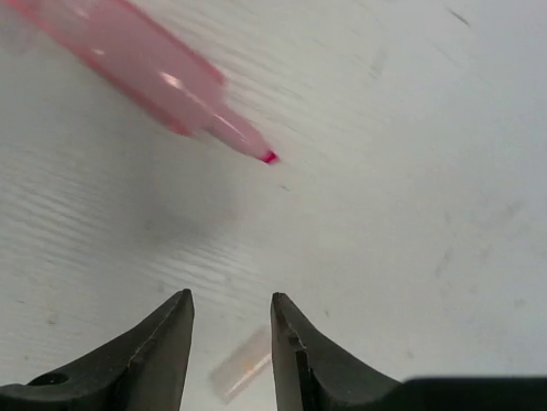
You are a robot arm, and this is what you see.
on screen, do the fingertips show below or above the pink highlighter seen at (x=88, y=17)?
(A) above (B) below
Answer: (B)
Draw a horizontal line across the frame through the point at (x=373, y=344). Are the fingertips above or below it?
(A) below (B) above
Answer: (B)
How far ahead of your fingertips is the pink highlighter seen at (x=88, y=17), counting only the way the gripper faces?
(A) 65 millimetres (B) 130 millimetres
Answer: (A)
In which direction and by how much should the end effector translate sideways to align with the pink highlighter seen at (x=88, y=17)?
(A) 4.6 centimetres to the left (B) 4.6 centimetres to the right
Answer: (A)
